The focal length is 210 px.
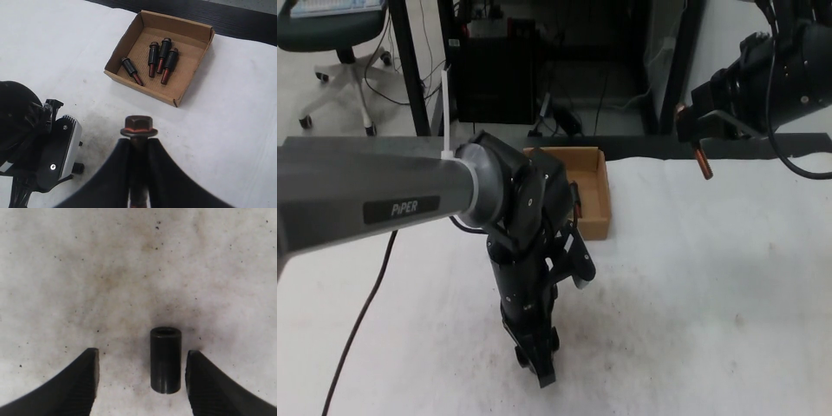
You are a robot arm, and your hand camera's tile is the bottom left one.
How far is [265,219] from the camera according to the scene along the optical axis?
11.7cm

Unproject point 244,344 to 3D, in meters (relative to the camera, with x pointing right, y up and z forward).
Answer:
(0.065, -0.025, 0.132)

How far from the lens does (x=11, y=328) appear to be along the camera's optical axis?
13.0 cm

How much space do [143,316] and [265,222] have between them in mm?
85

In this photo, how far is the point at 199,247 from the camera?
12.0 centimetres

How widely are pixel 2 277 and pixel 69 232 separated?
4.7 centimetres

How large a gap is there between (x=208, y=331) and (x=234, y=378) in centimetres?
3.7

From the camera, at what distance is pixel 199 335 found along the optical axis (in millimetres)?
131

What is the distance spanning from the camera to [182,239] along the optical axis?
4.70 inches

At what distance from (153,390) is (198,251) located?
0.09 metres

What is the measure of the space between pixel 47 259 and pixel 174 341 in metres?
0.09

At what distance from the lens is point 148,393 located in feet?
0.46

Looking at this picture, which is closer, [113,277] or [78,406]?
[78,406]

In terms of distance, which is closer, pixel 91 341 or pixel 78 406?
pixel 78 406

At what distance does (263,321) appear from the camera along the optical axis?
12.9 centimetres

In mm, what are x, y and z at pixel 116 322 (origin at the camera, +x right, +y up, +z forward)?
(-14, -12, 129)

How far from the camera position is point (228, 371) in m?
0.14

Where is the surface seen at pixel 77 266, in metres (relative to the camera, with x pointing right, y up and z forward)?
(-0.035, 0.021, 0.122)

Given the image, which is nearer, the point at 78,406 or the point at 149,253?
the point at 78,406

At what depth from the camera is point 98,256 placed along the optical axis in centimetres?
12.1

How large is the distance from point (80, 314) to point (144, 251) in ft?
0.17
